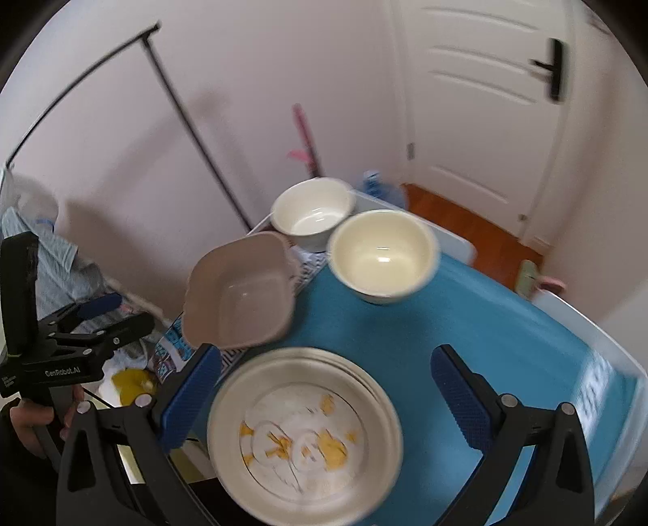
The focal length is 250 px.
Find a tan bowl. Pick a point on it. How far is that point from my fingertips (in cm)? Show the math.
Where the fingertips would meet: at (326, 344), depth ≈ 12.9 cm
Tan bowl: at (239, 300), depth ≈ 33.4 cm
Ahead = object depth − fingertip depth = 33.4 − 12.9 = 20.5 cm
Right of the fingertips ≈ -11.9 cm
Down from the fingertips ≈ -0.1 cm
Straight-line distance = √(ahead² + right² + down²) = √(20.5² + (-11.9)² + (-0.1)²) = 23.7 cm
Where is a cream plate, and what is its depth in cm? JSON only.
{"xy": [304, 437], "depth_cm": 21.7}
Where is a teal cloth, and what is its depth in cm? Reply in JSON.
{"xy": [505, 338], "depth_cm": 21.8}
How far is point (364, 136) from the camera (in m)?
1.069
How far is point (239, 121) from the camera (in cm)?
65.4
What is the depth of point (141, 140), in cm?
47.0
